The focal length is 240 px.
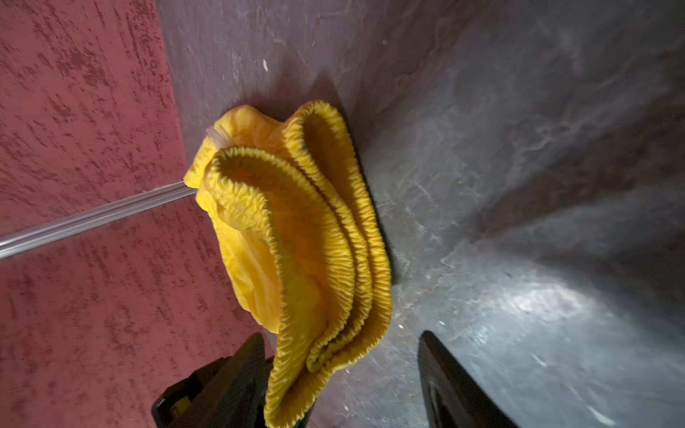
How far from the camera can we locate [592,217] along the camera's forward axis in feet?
0.232

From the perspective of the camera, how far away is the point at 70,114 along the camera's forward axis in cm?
42.9

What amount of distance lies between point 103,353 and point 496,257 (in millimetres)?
867

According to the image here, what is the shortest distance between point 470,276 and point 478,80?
0.076 meters

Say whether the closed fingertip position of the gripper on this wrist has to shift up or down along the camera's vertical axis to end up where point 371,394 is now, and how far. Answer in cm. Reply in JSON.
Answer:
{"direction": "down", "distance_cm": 13.1}

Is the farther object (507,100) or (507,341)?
(507,341)

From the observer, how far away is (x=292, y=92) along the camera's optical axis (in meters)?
0.164

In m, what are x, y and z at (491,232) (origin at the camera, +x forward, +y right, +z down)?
(0.095, 0.061, 0.009)

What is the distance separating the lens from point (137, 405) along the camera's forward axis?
1.891 ft

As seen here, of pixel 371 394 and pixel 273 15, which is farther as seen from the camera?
pixel 371 394

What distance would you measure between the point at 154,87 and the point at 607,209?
644 millimetres

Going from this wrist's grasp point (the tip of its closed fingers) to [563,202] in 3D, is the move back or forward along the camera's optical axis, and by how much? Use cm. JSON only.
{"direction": "back", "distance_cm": 2.0}

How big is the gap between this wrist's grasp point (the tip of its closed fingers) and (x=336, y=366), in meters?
0.049

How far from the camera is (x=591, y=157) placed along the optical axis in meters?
0.067

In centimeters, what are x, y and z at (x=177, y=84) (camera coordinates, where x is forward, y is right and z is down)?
(41.1, -27.7, -19.9)

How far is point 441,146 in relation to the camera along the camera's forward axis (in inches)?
3.86

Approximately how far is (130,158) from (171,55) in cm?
35.1

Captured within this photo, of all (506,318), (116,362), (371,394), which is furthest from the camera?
(116,362)

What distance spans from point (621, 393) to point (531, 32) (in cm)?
11.4

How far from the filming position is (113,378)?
0.577 metres

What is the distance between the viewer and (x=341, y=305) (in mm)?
132

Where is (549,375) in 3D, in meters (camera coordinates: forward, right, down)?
(0.098, 0.086, 0.064)

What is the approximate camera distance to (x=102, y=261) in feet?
2.135

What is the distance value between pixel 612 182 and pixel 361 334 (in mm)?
123

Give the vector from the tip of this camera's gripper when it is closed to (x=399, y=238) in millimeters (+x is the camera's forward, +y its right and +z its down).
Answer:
(41, 35, -35)

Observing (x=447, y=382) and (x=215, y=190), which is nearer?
(x=447, y=382)

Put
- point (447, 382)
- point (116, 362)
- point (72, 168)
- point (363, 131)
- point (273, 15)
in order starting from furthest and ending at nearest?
point (116, 362) → point (72, 168) → point (273, 15) → point (363, 131) → point (447, 382)
